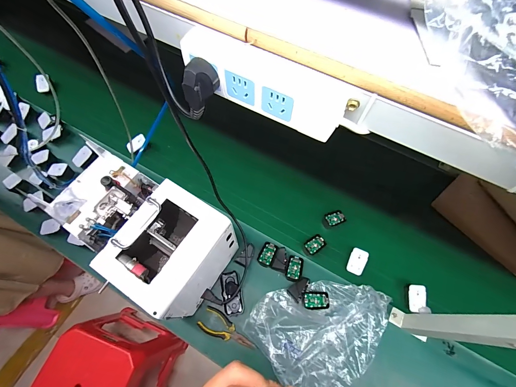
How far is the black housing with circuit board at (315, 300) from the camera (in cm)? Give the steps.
Edges: (302, 300), (329, 300)
Real span ≈ 7.2 cm
Apparent span = 329 - 302 = 27 px
Focal length ≈ 260 px
Depth = focal length · real span / apparent span = 260 · 7.2 / 27 = 69.3 cm
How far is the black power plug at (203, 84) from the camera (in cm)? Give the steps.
Edges: (198, 57), (198, 119)
Real span ≈ 6.4 cm
Apparent span = 119 - 57 = 62 px
Depth = focal length · real span / apparent span = 260 · 6.4 / 62 = 26.8 cm
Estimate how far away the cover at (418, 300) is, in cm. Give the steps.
Edges: (417, 284), (417, 312)
Real span ≈ 7.5 cm
Apparent span = 312 - 284 = 28 px
Depth = focal length · real span / apparent span = 260 · 7.5 / 28 = 69.6 cm
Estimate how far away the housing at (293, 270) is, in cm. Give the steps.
Edges: (297, 256), (292, 281)
Real span ≈ 7.1 cm
Apparent span = √((297 - 292)² + (281 - 256)²) = 25 px
Depth = focal length · real span / apparent span = 260 · 7.1 / 25 = 73.8 cm
